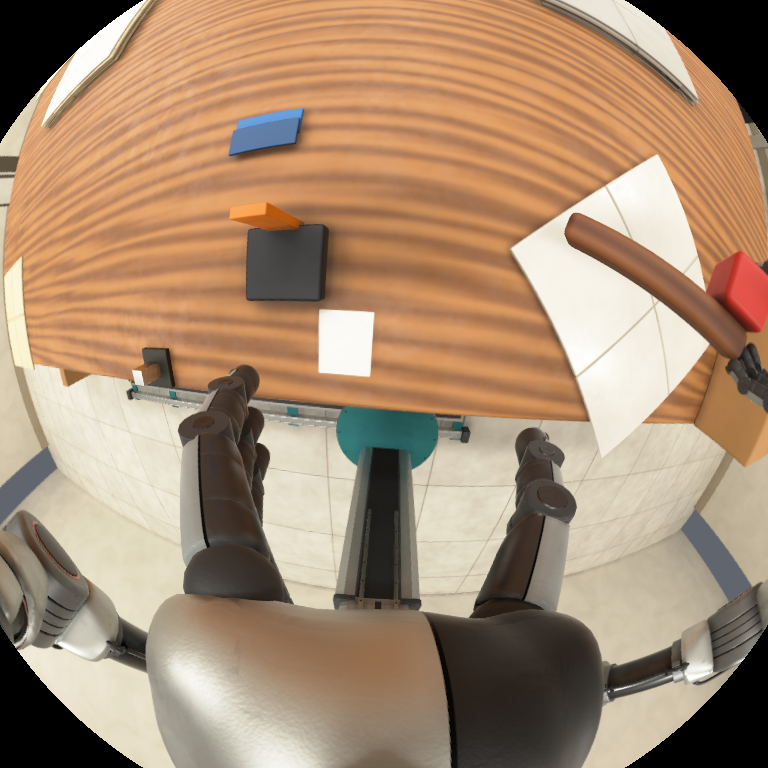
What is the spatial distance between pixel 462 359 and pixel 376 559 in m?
0.582

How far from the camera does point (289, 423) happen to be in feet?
4.510

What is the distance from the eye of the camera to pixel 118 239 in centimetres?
35.6

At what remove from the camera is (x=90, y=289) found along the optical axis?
15.61 inches

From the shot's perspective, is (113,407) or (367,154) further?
(113,407)

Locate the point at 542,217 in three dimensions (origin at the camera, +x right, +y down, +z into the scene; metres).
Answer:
(0.267, -0.281, 0.347)

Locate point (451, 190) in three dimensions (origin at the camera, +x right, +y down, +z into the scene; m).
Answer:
(0.105, -0.302, 0.344)

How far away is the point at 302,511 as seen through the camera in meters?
1.695

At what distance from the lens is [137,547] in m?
1.872

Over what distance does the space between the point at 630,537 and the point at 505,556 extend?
3950mm

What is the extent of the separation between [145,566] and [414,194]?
382.2 centimetres

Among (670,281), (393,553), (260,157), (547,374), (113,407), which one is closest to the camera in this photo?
(670,281)

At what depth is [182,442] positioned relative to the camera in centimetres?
6.3

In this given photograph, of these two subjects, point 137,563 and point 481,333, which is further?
point 137,563

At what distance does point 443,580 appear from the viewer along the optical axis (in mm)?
2035

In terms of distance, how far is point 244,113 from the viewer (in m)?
0.277

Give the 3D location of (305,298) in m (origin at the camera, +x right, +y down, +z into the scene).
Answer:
(-0.118, -0.128, 0.386)

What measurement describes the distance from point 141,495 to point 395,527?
2.896 metres

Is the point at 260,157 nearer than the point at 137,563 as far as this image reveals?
Yes

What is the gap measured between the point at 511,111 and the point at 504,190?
179 millimetres

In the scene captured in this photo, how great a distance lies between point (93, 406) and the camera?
4.924 feet

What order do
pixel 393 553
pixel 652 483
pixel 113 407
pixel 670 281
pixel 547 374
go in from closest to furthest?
pixel 670 281 < pixel 547 374 < pixel 393 553 < pixel 113 407 < pixel 652 483

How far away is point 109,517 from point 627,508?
20.221ft
